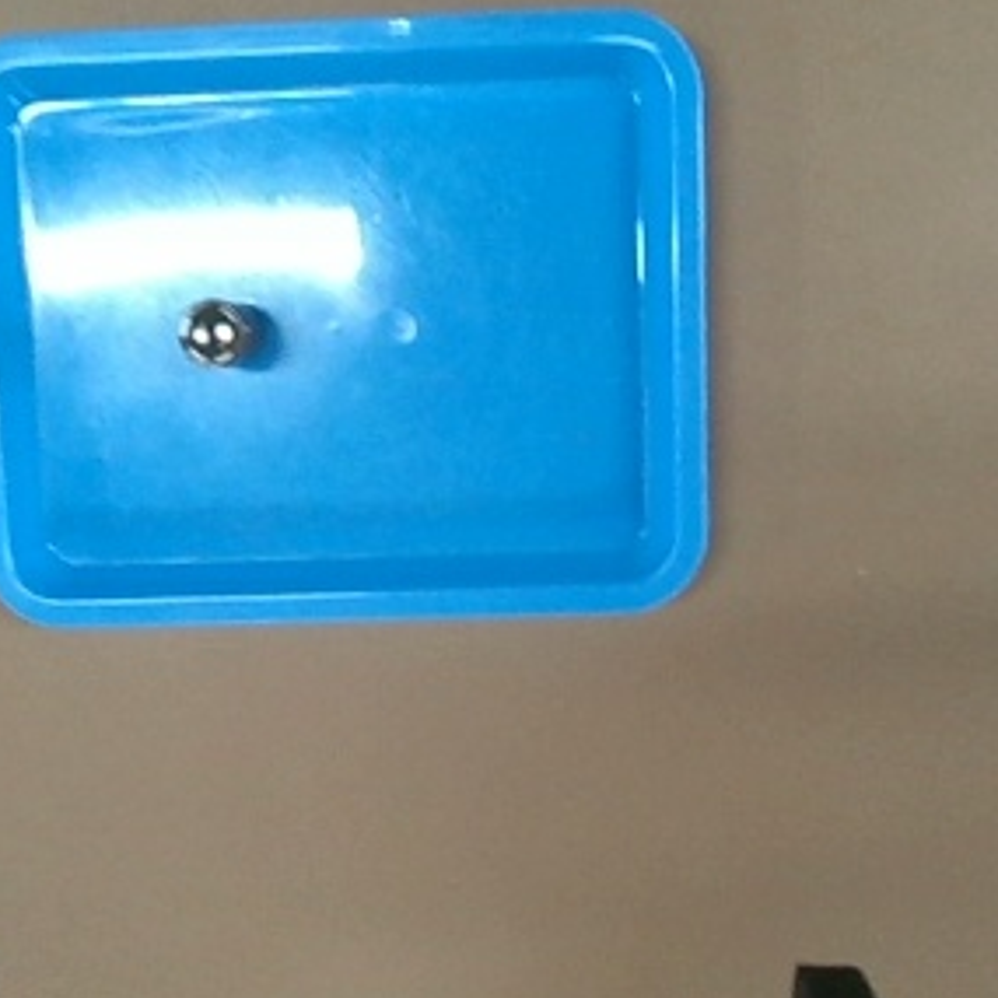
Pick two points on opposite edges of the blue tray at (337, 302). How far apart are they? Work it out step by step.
Real size ≈ 26.3 cm
Edges: (321, 22), (338, 618)
Apparent size = √((338 − 321)² + (618 − 22)²) = 596 px
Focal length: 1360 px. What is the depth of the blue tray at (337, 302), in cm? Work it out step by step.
Distance = focal length × real size / apparent size = 1360 × 26.3 / 596 = 60.0 cm
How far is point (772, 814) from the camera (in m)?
0.67
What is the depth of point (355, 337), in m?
0.63
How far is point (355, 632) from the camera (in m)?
0.66
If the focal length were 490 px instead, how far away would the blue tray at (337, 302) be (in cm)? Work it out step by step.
Distance = focal length × real size / apparent size = 490 × 26.3 / 596 = 21.6 cm
